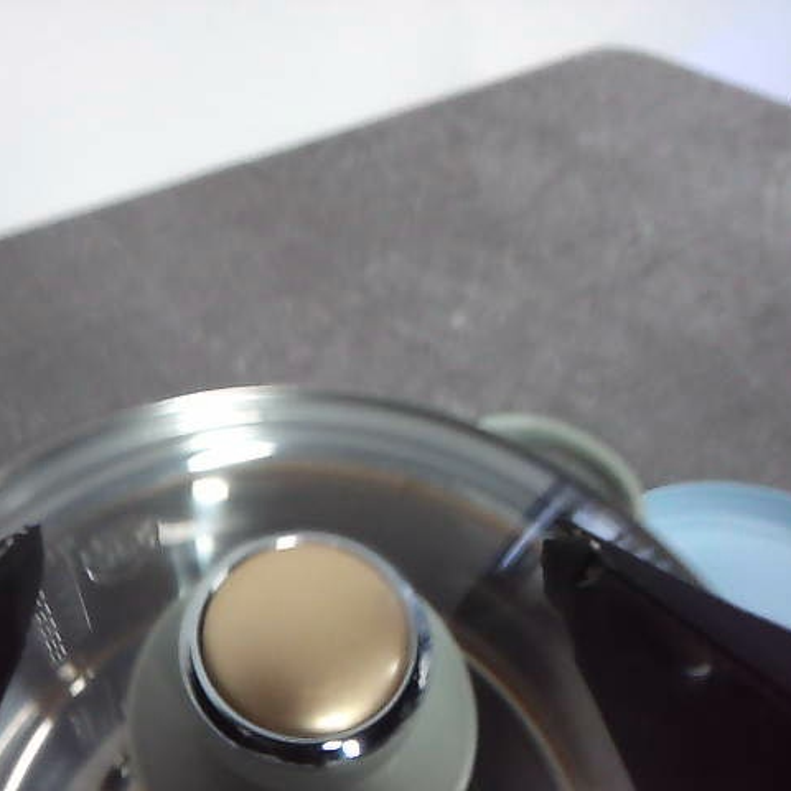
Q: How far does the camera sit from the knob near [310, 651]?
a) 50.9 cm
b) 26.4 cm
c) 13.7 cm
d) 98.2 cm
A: c
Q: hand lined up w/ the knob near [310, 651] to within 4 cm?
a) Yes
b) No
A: a
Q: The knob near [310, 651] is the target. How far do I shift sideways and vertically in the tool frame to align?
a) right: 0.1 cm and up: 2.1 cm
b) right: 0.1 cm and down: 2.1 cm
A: b
